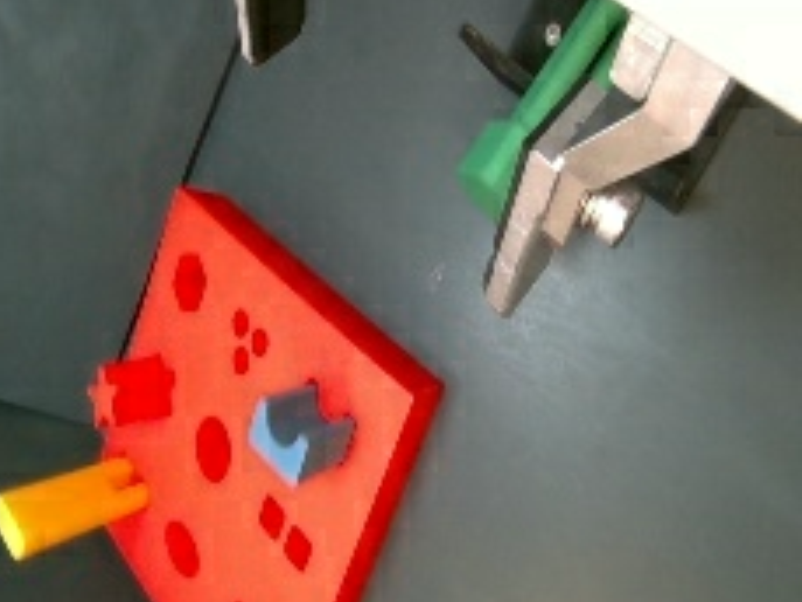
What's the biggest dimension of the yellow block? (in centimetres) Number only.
10.1

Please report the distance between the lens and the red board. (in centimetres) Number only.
37.9

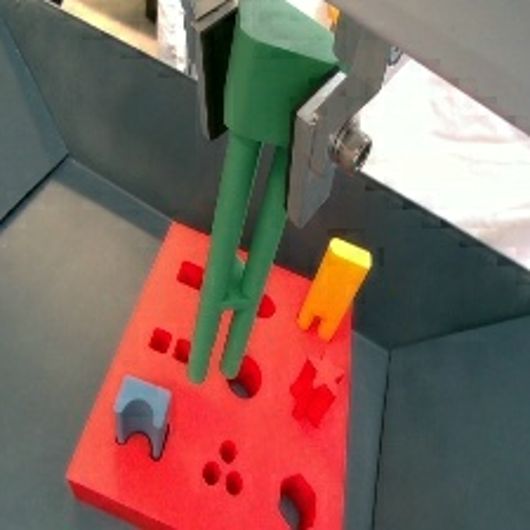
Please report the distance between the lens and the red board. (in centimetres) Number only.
33.9

